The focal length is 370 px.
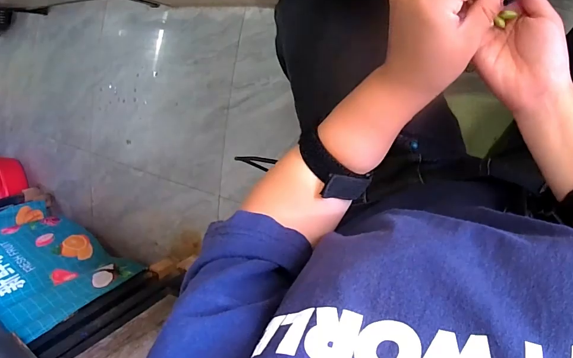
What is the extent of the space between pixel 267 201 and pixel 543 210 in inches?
8.90

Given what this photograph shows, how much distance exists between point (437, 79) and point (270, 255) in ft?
0.57

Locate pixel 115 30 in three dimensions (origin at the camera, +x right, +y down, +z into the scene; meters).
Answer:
(-0.787, -0.638, 1.402)

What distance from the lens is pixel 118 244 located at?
1522mm

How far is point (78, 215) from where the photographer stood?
67.51 inches

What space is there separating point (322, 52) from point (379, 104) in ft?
0.62

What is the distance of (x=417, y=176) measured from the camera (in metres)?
0.37

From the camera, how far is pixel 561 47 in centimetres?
19.1

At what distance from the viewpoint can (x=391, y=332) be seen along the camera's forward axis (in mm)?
166

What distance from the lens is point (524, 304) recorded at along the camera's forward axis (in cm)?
15.7

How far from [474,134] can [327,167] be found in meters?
0.32

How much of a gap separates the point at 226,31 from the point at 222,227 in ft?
3.35

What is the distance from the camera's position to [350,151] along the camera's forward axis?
0.892ft

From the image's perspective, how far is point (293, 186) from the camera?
29.4 centimetres

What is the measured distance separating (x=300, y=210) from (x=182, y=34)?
3.787ft

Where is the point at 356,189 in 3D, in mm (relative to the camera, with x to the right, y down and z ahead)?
(57, 9, 291)

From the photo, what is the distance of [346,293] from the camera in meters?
0.18

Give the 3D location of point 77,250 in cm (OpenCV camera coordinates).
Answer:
(-88.3, 28.4, 131.5)
